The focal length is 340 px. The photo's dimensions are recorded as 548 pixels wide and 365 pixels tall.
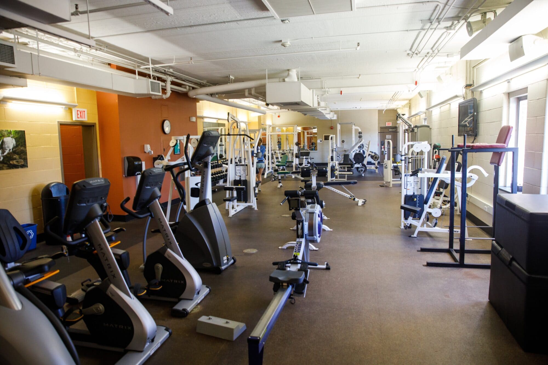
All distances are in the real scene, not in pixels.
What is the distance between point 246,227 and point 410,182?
9.60ft

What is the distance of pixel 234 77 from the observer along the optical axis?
8.14m

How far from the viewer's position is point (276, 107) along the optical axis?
1501 centimetres

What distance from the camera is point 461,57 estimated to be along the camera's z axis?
4.78 meters

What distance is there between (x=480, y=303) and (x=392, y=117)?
1652 cm

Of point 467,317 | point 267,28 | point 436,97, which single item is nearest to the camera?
point 467,317

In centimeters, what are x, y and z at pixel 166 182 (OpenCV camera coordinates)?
(-258, 1, 803)

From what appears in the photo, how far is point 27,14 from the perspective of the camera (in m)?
2.68

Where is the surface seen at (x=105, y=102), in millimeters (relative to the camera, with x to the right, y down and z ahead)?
(-3246, -1532, 6461)

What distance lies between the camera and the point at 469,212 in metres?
6.52

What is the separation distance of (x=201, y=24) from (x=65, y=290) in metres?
3.51

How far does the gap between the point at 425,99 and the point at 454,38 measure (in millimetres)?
5586

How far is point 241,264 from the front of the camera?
13.9 feet

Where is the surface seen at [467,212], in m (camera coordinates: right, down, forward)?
(3.82, 0.59, 6.63)

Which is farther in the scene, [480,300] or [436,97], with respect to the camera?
[436,97]

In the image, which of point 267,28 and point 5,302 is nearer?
point 5,302

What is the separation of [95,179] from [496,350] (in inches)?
118

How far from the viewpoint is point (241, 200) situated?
7555 millimetres

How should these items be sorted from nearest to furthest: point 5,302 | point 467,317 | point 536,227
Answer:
1. point 5,302
2. point 536,227
3. point 467,317

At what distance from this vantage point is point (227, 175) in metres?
7.73

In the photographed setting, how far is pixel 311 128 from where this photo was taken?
61.6 feet

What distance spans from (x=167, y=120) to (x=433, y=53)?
226 inches
